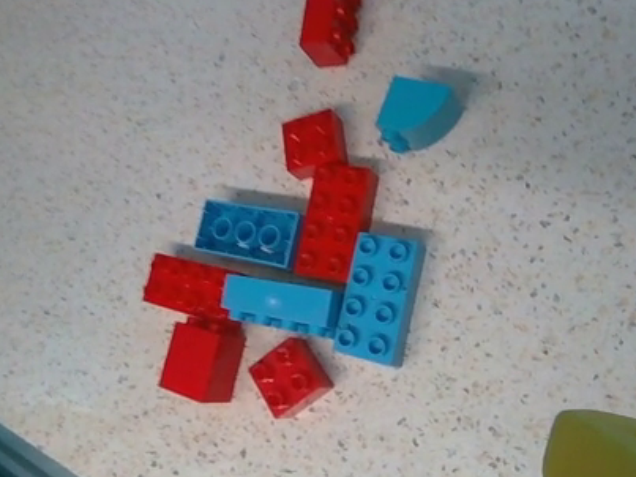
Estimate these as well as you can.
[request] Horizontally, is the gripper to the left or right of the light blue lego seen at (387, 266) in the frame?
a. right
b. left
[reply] b. left
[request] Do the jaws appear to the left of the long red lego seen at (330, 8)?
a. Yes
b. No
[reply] a. Yes
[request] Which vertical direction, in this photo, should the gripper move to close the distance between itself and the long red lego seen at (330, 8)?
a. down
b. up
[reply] b. up
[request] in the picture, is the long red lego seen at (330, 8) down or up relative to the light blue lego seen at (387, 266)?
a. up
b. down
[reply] a. up
